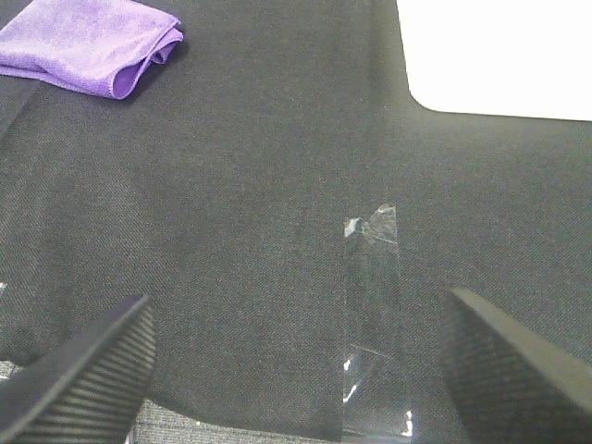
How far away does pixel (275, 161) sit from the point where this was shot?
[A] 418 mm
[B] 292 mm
[A] 418 mm
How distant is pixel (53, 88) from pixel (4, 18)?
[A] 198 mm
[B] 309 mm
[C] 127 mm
[C] 127 mm
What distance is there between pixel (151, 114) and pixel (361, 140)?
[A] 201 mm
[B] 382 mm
[A] 201 mm
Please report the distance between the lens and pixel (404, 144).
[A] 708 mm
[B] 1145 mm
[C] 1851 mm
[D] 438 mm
[D] 438 mm
